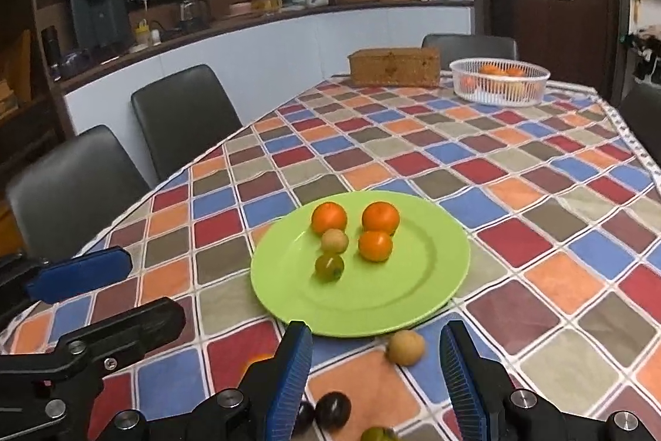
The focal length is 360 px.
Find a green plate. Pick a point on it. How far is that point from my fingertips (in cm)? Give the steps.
Where the fingertips would meet: at (378, 332), depth: about 12.9 cm
Green plate: at (375, 298), depth: about 31.4 cm
Forward = object depth - fingertip depth = 31.4 - 12.9 = 18.5 cm
Right of the fingertips: about -0.2 cm
Down from the fingertips: about 2.2 cm
Straight-line distance = sqrt(forward^2 + right^2 + down^2) = sqrt(18.5^2 + (-0.2)^2 + 2.2^2) = 18.6 cm
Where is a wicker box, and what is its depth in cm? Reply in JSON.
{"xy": [371, 64], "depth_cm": 91.6}
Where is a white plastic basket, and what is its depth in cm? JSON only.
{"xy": [476, 86], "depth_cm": 78.3}
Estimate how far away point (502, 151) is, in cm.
55.5
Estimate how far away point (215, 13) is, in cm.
153.3
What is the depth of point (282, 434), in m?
0.08
